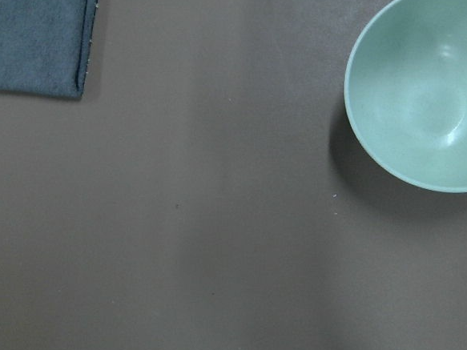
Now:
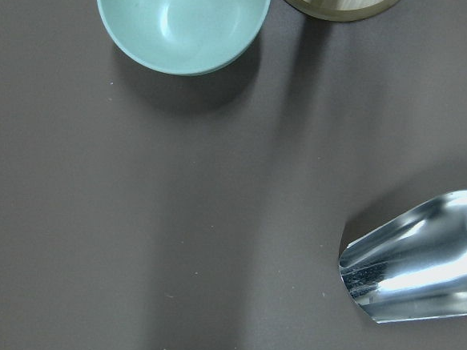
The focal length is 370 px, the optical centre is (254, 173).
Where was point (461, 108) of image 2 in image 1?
out of view
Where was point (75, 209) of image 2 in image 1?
[316, 346]
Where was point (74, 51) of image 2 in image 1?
[286, 165]
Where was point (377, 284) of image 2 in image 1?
out of view
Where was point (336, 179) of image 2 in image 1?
out of view
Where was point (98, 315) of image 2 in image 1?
out of view
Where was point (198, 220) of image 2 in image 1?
out of view
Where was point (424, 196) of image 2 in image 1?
out of view
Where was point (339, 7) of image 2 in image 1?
out of view
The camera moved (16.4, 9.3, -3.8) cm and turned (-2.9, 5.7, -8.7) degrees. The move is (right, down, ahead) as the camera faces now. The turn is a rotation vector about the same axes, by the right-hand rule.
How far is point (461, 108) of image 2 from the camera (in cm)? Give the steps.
Match in image 1: out of view, so can't triangulate
Estimated depth ≈ 32.3 cm
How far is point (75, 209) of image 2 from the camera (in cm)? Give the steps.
Match in image 1: (316, 346)
Lens distortion: small
Without the rotation = (316, 346) rotated by (2.9, -5.7, 8.7) degrees = (253, 327)
Disparity in x = 253 − 75 = 178 px
Pixels from centre = 253 − 254 = -1 px
Depth = (focal length × move right − pixels from centre × move ahead) ÷ disparity = (370 × 16.4 − (-1) × (-3.8)) ÷ 178 = (6068 − 3.8) ÷ 178 = 6064.2 ÷ 178 = 34.1 cm
